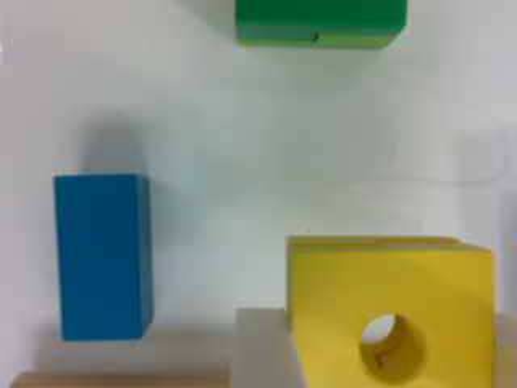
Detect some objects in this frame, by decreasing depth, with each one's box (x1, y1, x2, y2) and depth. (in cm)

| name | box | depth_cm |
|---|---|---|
| blue rectangular block | [55, 175, 153, 341] | 17.6 |
| green block | [236, 0, 407, 48] | 17.4 |

